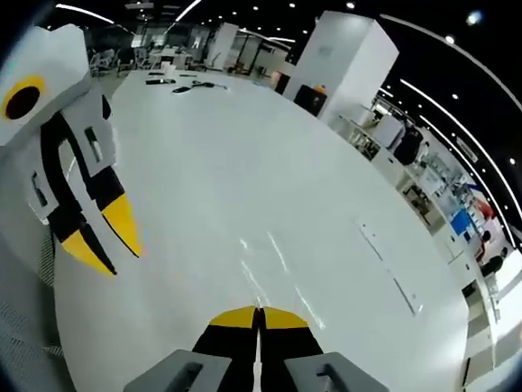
### Which is nearer to us in this shot, the bag at column 274, row 258 or the spot at column 361, row 197?
the bag at column 274, row 258

### Which is nearer to us in this shot, the spot at column 371, row 82 or the spot at column 360, row 205?
the spot at column 360, row 205

### Which is nearer to us in this shot, the spot at column 381, row 151 or the spot at column 357, row 271?
the spot at column 357, row 271

### Which is nearer to us in this shot, the spot at column 294, row 378 or the spot at column 199, row 258?
the spot at column 294, row 378

